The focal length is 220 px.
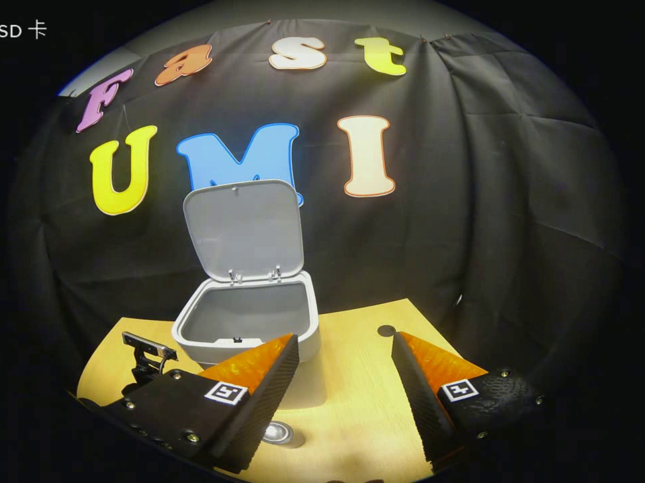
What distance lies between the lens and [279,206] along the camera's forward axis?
0.34m

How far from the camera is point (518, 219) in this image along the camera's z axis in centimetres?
47.9

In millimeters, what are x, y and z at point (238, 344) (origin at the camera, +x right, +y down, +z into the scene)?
(-110, 143, 225)

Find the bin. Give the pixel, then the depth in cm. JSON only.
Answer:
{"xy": [247, 322], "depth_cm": 42.0}

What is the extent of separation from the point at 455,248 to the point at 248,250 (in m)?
0.72

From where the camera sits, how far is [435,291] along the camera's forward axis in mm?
778

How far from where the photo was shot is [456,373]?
71 millimetres

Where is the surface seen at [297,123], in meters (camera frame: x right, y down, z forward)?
(-0.083, -0.387, 0.530)

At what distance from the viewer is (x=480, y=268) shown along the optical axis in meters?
0.62

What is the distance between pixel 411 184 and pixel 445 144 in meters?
0.23

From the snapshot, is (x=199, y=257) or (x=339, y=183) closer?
(x=199, y=257)

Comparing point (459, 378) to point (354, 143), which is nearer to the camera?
point (459, 378)

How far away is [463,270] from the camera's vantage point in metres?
0.73

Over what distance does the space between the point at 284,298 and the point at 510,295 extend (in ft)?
2.46

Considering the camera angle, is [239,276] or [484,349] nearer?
[239,276]

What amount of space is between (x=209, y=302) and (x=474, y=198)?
86.5cm

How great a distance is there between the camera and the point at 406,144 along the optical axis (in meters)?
0.61

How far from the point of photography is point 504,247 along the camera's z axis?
1.763 feet
